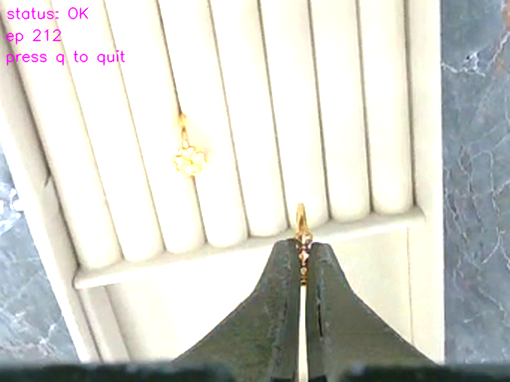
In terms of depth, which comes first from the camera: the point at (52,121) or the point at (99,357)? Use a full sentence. Comparing the point at (52,121) with the point at (99,357), the nearer to the camera is the point at (52,121).
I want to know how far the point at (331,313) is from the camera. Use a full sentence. From where the picture was taken, the point at (331,313) is about 9.8 centimeters away.
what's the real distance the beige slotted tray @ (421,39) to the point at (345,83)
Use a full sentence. From the beige slotted tray @ (421,39) to the point at (345,83) it is 2.8 centimeters.
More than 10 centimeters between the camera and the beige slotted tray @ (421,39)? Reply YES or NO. YES
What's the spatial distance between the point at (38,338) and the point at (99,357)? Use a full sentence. The real-world distance between the point at (38,338) and the point at (99,357) is approximately 3.4 centimeters.
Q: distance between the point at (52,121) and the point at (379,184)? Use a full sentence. The point at (52,121) and the point at (379,184) are 11.1 centimeters apart.
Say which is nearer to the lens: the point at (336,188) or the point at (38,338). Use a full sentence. Weighing the point at (336,188) against the point at (38,338) for camera distance, the nearer is the point at (336,188).
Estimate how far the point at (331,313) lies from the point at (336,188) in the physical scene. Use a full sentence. A string stretched from the point at (336,188) to the point at (331,313) would measure 11.4 centimeters.
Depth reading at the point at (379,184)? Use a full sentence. Looking through the camera, the point at (379,184) is about 20.9 centimeters away.
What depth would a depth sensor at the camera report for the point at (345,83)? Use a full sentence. Looking through the camera, the point at (345,83) is about 19.2 centimeters away.
